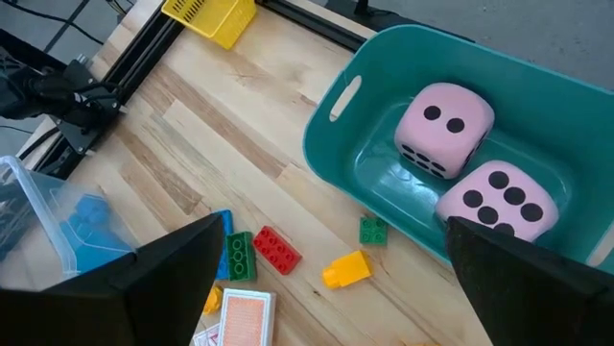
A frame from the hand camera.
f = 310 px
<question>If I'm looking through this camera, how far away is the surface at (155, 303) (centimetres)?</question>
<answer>I'd estimate 6.8 cm.</answer>
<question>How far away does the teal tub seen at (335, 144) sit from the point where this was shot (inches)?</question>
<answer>About 15.1 in from the camera.</answer>
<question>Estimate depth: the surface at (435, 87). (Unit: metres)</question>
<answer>It's 0.335 m away.</answer>
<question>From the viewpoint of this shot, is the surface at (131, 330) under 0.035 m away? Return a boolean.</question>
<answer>false</answer>
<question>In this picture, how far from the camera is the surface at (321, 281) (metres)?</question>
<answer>0.402 m or so.</answer>
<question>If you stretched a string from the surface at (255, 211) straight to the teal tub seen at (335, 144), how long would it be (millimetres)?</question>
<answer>Somewhere around 163 mm.</answer>
